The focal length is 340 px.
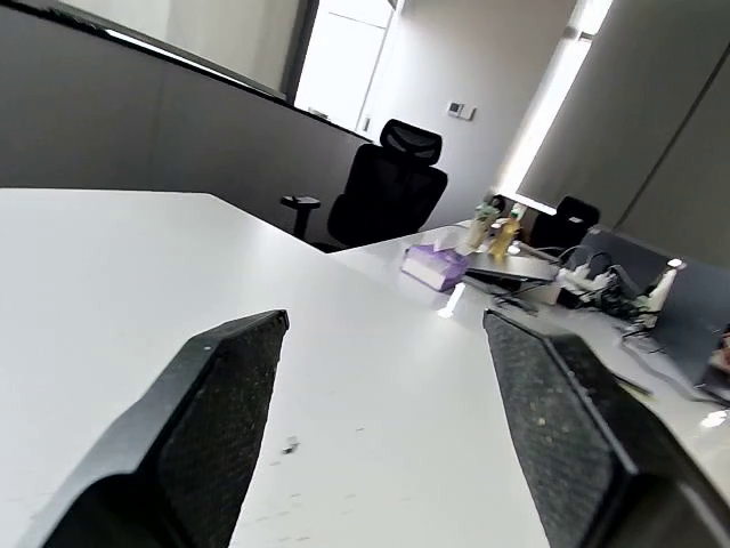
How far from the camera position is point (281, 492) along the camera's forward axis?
0.20 metres

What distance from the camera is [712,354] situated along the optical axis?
27.42 inches

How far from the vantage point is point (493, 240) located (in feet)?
3.85

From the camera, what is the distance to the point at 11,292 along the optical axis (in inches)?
10.19

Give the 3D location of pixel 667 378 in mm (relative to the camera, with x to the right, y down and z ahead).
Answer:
(594, 167, 708)

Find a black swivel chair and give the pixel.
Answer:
(388,187)

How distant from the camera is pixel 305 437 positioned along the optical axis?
0.790ft

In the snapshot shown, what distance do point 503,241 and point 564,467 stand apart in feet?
3.83

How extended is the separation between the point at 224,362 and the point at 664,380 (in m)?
0.88

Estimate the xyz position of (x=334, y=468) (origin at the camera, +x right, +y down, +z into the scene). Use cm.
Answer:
(-2.9, 11.4, 22.9)

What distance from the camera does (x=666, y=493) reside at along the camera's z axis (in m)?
0.04

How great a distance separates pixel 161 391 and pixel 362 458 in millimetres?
212

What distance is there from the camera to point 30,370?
0.687 ft

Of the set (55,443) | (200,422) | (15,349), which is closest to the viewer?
(200,422)

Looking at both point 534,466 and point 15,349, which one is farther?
point 15,349

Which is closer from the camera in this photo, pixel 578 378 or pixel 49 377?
pixel 578 378

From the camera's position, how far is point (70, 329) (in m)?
0.25

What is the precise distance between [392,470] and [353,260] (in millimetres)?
429
